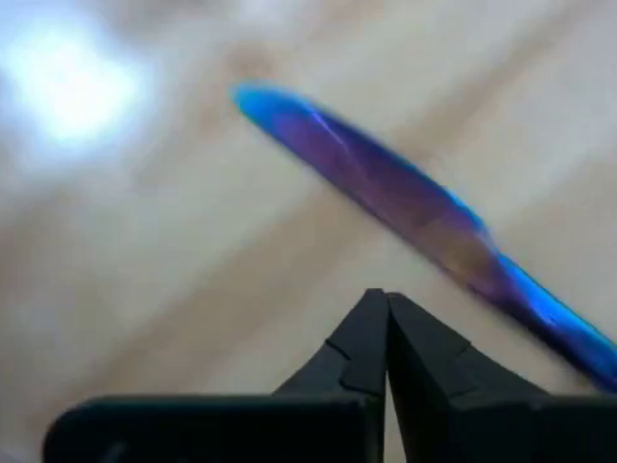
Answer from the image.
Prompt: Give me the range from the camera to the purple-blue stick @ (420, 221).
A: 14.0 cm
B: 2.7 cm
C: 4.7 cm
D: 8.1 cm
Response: A: 14.0 cm

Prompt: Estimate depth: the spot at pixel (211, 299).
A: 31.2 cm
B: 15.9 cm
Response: B: 15.9 cm

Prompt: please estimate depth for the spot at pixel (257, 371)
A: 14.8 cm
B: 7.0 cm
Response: A: 14.8 cm

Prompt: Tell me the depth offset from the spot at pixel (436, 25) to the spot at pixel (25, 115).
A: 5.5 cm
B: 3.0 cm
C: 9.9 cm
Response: A: 5.5 cm

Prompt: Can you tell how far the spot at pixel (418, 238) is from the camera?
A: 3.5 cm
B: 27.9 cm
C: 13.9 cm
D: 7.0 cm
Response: C: 13.9 cm

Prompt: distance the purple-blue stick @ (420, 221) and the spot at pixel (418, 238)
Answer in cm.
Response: 0.6 cm

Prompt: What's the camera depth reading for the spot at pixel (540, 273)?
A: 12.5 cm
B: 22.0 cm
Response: A: 12.5 cm

